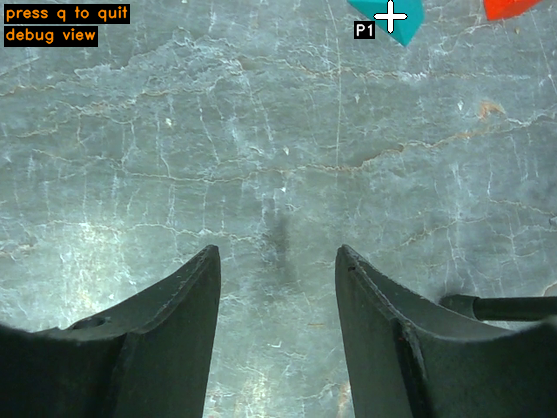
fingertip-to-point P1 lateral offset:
0.07 meters right.
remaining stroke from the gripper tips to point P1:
0.16 meters.
